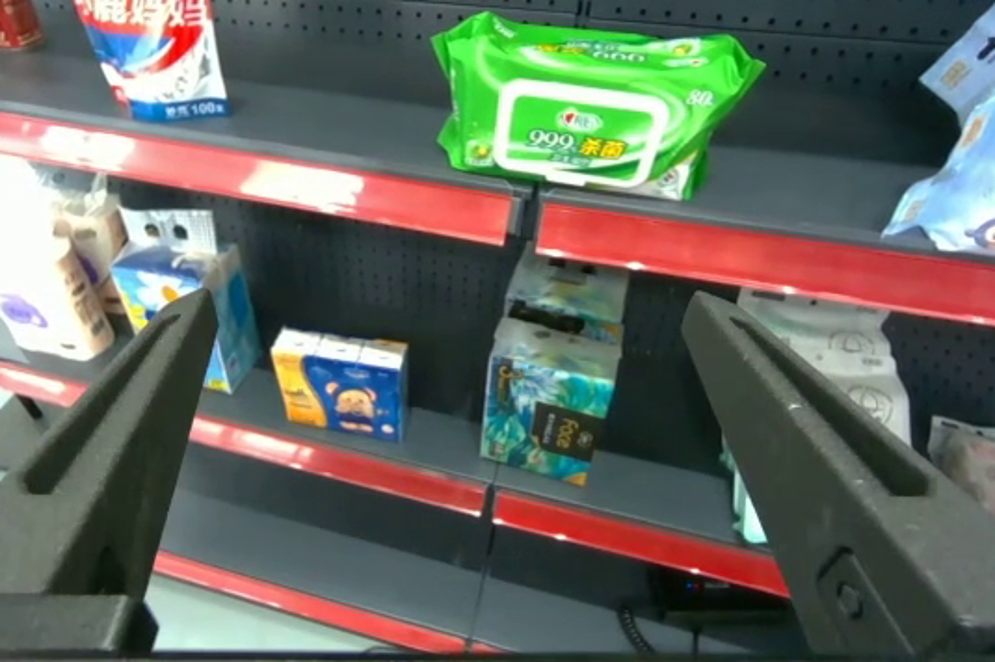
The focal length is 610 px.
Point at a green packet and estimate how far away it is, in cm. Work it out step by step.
Pixel: (592, 106)
Endpoints: (453, 92), (719, 119)
Size in the image = √((719 − 453)² + (119 − 92)²) = 267 px
True size ≈ 18.6 cm
Distance = focal length × true size / size in the image = 610 × 18.6 / 267 = 42.5 cm
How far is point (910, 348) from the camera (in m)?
0.770
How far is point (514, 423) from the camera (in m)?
0.695
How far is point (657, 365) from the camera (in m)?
0.862
